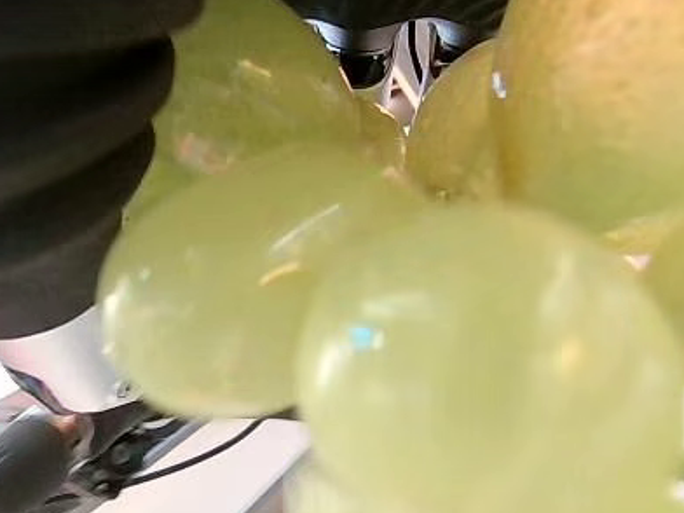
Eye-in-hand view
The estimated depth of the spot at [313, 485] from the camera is 65 millimetres.
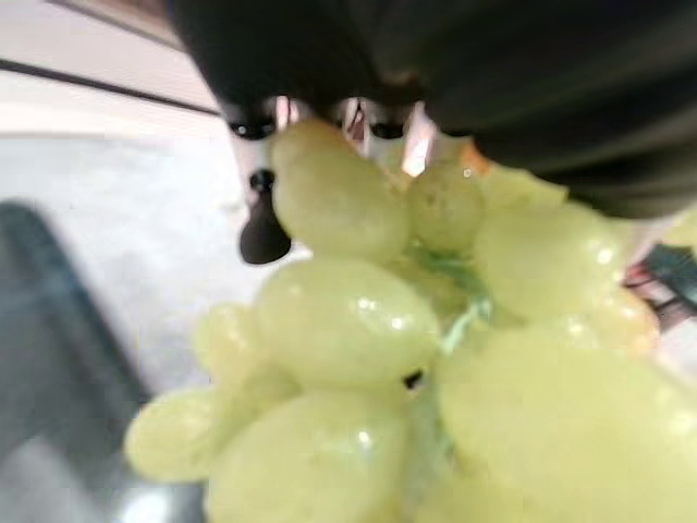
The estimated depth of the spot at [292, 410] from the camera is 65 millimetres.
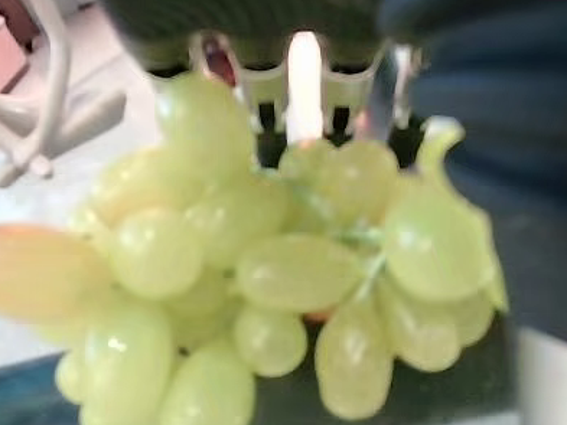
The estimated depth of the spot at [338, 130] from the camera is 147 millimetres.
